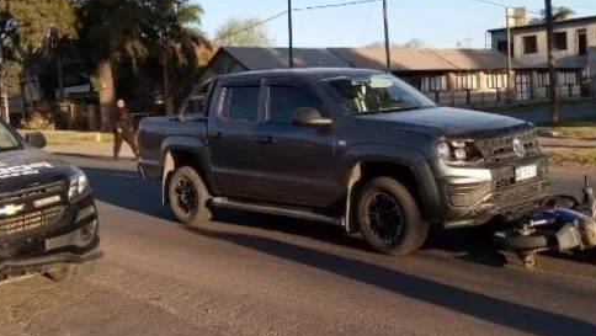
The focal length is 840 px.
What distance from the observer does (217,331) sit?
5874 millimetres

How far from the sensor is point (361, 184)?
8.02m

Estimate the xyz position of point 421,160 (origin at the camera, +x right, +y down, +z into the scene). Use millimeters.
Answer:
(1078, -65, 7335)

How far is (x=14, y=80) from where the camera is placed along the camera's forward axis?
71.8 meters

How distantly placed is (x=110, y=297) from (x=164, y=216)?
4254mm

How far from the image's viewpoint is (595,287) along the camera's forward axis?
21.4ft

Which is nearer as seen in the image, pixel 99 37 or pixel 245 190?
pixel 245 190

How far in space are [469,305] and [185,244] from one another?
3.78 metres

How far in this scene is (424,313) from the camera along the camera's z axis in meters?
6.07

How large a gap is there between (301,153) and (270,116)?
2.45ft

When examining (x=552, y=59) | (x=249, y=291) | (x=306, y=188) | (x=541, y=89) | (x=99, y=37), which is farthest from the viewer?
(x=541, y=89)

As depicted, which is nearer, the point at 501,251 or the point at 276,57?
the point at 501,251

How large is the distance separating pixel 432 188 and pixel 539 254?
1.17 metres

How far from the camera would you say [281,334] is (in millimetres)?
5755

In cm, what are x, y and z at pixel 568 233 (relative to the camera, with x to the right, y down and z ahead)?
(214, 51, 671)

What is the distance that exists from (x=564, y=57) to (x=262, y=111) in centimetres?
6719

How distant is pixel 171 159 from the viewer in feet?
33.8

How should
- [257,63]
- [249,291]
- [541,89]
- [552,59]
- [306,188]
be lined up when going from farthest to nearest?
[541,89]
[257,63]
[552,59]
[306,188]
[249,291]

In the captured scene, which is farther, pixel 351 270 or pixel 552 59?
pixel 552 59

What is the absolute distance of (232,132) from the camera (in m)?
9.29

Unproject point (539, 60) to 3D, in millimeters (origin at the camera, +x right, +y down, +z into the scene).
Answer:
(20327, -9015, 70736)

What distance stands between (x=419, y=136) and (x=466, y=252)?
4.16 feet

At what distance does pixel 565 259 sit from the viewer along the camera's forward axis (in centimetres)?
736
